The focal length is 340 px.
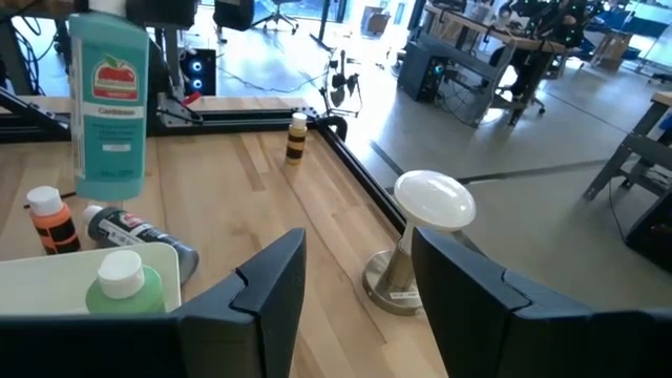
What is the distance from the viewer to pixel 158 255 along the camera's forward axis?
0.36m

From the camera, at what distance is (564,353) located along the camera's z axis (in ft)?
0.16

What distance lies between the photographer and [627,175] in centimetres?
249.8

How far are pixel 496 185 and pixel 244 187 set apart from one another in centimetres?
232.8

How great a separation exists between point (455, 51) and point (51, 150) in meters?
3.45

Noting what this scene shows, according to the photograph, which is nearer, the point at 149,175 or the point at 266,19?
the point at 149,175

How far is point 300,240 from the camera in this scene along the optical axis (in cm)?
9.4

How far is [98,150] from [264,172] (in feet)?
1.26

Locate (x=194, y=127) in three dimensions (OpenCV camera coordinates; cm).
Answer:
(-28.3, -11.9, 69.3)

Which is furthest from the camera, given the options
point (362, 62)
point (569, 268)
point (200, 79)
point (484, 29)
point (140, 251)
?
point (362, 62)

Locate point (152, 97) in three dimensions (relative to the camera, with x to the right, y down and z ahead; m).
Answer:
(-0.343, -0.168, 0.643)

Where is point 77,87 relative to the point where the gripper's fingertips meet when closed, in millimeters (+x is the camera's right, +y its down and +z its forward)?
(-194, -89, 133)

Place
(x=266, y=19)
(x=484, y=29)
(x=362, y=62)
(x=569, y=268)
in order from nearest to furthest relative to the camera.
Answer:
(x=569, y=268), (x=484, y=29), (x=362, y=62), (x=266, y=19)

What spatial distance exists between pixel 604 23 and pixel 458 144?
413.3 cm

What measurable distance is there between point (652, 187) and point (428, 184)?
2.92m

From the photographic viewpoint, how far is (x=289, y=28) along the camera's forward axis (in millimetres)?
5006

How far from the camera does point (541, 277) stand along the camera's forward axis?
1.81m

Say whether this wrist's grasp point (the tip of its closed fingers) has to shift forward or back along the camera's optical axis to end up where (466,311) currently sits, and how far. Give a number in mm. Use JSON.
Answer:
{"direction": "back", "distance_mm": 35}

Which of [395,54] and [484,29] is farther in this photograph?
[395,54]

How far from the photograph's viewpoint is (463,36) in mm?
3414

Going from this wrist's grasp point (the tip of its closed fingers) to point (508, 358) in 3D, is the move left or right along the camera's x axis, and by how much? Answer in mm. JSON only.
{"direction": "right", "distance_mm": 21}

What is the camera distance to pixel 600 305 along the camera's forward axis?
67.86 inches

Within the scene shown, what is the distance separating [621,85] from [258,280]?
7.19 metres

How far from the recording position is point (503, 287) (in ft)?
0.22

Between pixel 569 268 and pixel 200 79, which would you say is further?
pixel 200 79

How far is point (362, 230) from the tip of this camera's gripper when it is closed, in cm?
46.1

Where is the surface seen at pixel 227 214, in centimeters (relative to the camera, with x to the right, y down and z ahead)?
(-16.7, 4.5, 53.5)
